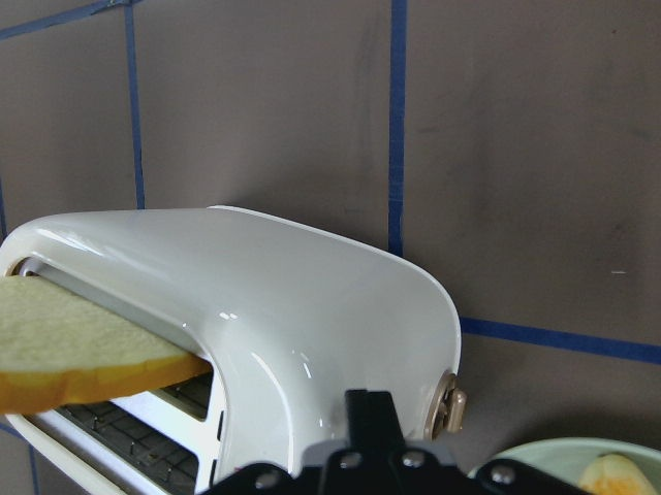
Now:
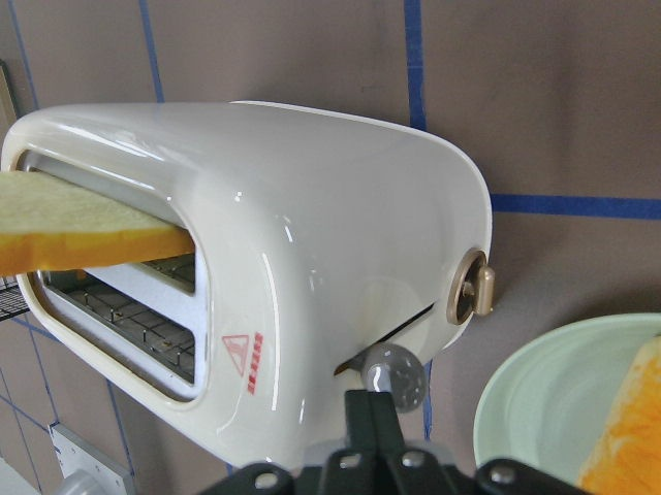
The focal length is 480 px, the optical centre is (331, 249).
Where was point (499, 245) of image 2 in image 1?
[464, 363]
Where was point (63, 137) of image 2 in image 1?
[78, 253]
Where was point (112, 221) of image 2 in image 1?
[133, 348]
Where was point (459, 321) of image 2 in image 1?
[432, 437]
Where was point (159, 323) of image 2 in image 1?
[146, 434]
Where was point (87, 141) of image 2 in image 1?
[105, 262]
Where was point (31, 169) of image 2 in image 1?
[29, 273]
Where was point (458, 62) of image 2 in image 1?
[434, 202]
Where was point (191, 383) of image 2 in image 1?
out of view
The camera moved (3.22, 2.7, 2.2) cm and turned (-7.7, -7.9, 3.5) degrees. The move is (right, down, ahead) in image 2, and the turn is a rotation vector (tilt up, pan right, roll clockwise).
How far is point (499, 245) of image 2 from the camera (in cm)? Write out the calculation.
Same point in image 1: (464, 363)
Lens distortion: small
Corrected for the turn = (464, 363) rotated by (7.7, 7.9, -3.5) degrees = (540, 290)
Disparity in y = 290 - 245 = 45 px
Pixels from centre = 290 - 249 = 41 px
Depth = (focal length * move down - pixels from centre * move ahead) / disparity = (480 * 2.7 - 41 * 2.2) / 45 = (1296 - 90.2) / 45 = 1205.8 / 45 = 26.8 cm
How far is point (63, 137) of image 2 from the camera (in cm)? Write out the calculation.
Same point in image 1: (78, 253)
Lens distortion: small
Corrected for the turn = (78, 253) rotated by (7.7, 7.9, -3.5) degrees = (155, 203)
Disparity in x = 155 - 63 = 92 px
Pixels from centre = 155 - 331 = -176 px
Depth = (focal length * move right - pixels from centre * move ahead) / disparity = (480 * 3.22 - (-176) * 2.2) / 92 = (1545.6 - (-387.2)) / 92 = 1932.8 / 92 = 21.0 cm
